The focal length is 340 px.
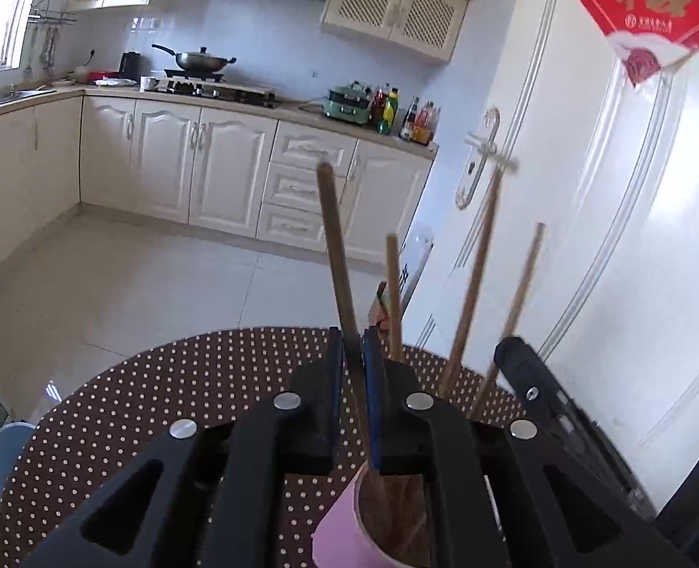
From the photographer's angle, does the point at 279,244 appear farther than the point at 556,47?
Yes

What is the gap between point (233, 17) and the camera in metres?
1.296

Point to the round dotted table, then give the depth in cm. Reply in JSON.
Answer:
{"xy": [160, 406], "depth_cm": 21.3}

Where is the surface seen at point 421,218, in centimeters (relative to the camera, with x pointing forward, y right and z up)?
(148.2, 32.7, 29.4)

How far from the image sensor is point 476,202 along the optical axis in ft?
2.064

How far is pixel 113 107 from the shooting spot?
1120mm

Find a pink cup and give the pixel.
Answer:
[344,531]

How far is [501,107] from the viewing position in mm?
552

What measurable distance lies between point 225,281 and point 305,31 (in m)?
1.346

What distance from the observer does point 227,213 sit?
1.504 meters

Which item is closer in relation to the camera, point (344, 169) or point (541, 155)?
point (541, 155)

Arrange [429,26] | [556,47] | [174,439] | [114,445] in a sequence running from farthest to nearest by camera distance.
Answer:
1. [429,26]
2. [556,47]
3. [114,445]
4. [174,439]

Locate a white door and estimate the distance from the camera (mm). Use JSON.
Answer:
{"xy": [622, 243], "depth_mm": 331}

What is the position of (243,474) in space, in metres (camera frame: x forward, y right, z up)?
(0.054, -0.020, -0.037)

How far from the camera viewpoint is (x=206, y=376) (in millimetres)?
252

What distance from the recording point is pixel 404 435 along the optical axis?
0.072 metres

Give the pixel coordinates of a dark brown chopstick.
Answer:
(334, 243)

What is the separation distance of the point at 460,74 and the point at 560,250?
3.973 feet

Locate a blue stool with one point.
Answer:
[6, 460]

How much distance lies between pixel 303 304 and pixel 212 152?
78.5cm

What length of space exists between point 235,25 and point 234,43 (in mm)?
105

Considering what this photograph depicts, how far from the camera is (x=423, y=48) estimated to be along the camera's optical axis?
4.333 ft
